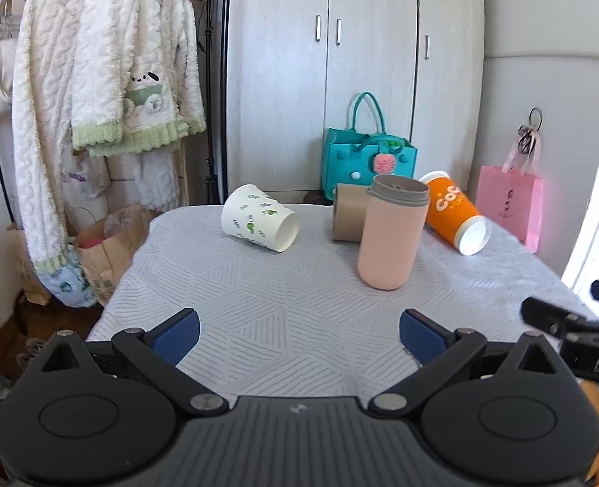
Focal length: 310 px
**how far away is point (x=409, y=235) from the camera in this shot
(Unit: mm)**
291 mm

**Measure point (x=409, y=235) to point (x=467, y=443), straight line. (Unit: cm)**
26.3 cm

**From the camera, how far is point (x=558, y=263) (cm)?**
74.4 cm

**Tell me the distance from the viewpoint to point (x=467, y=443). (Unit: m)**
0.043 m

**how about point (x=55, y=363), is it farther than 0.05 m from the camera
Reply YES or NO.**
YES

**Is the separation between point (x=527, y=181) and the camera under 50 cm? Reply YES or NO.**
NO

